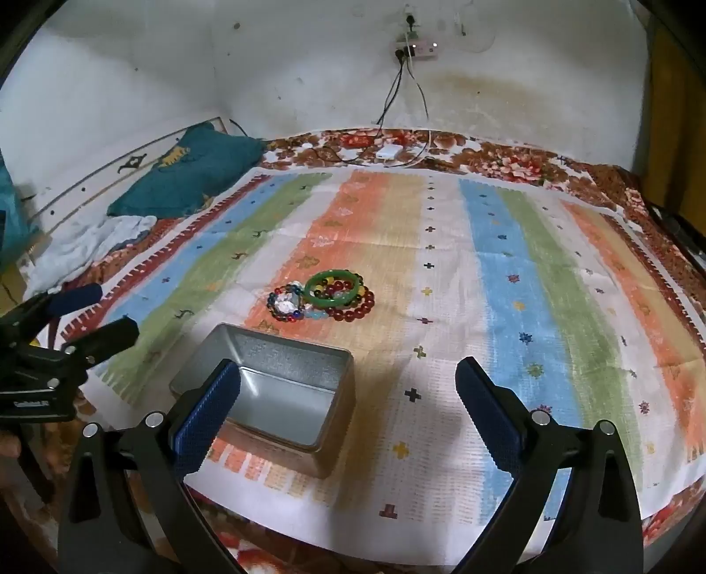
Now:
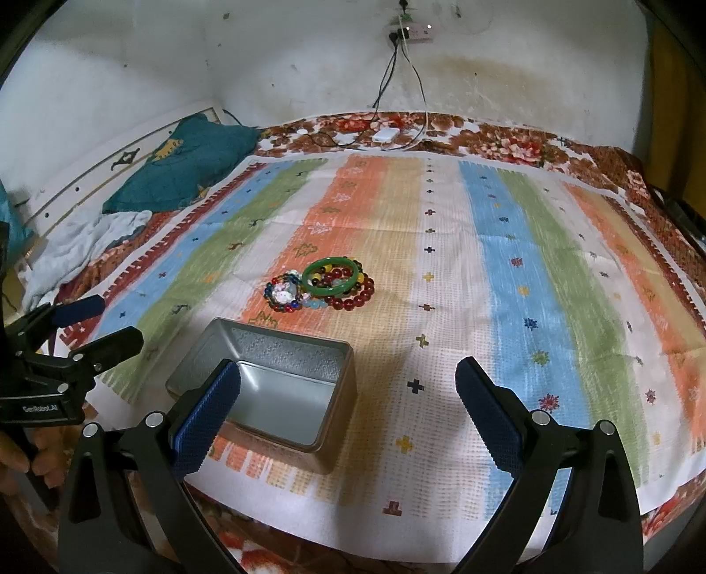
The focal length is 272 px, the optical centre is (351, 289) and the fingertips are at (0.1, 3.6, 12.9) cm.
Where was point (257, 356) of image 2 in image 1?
[259, 362]
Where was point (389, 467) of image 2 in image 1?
[385, 471]
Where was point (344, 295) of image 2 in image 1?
[345, 307]
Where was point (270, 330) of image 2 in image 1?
[272, 336]
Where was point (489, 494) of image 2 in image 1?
[482, 500]
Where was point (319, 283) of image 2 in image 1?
[321, 294]
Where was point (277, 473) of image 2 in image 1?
[274, 475]
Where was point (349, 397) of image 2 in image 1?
[348, 404]
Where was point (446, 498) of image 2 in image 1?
[441, 503]
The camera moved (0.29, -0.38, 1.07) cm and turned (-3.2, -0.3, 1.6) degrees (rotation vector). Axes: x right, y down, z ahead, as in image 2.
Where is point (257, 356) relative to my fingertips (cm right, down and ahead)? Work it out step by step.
Same point in image 1: (259, 362)
Lens distortion: small
Without the rotation = (259, 362) rotated by (3.2, 0.3, -1.6) degrees = (264, 348)
Parallax in y = 348 - 356 = -8 px, too small to triangulate
Depth ~ 26.2 cm
Right of the camera ~ -9.7 cm
Down from the camera ~ 6.9 cm
From the fingertips = (right, down, depth) - fingertips = (-9.7, 6.9, 26.2) - (0.1, 3.6, 12.9) = (-9.8, 3.3, 13.3) cm
Would the fingertips close on that exact spot? no
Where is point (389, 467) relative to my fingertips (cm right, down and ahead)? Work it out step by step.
Same point in image 1: (385, 471)
Lens distortion: too large to triangulate
Depth ~ 18.2 cm
Right of the camera ~ 3.0 cm
Down from the camera ~ 14.2 cm
From the fingertips = (right, down, depth) - fingertips = (3.0, 14.2, 18.2) - (0.1, 3.6, 12.9) = (2.9, 10.6, 5.3) cm
Would the fingertips close on that exact spot? no
